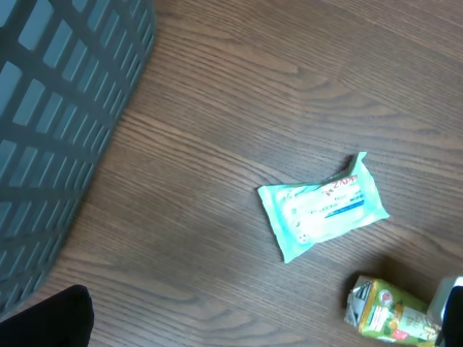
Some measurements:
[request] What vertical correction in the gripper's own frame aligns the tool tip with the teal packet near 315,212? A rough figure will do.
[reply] 11 centimetres down.
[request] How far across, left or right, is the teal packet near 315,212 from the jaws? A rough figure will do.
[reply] 5 centimetres to the right.
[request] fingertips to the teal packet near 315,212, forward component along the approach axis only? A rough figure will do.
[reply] 23 centimetres.
